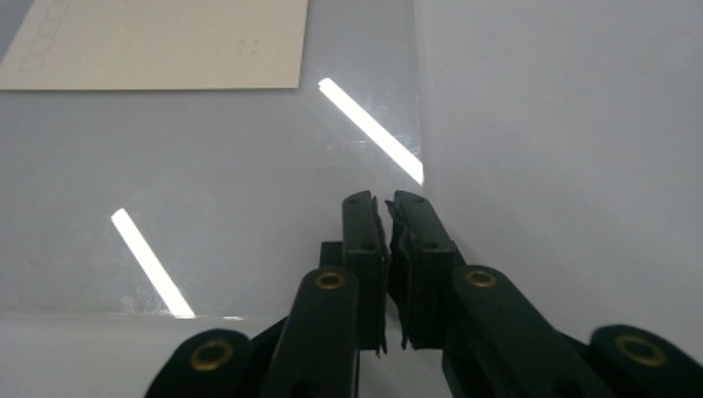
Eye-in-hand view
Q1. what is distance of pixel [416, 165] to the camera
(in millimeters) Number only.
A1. 132

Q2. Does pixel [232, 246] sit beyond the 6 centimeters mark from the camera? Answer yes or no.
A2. Yes

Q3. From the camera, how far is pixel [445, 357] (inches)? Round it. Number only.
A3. 3

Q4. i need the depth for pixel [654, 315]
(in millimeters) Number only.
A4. 109

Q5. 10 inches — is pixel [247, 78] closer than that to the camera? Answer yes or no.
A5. Yes

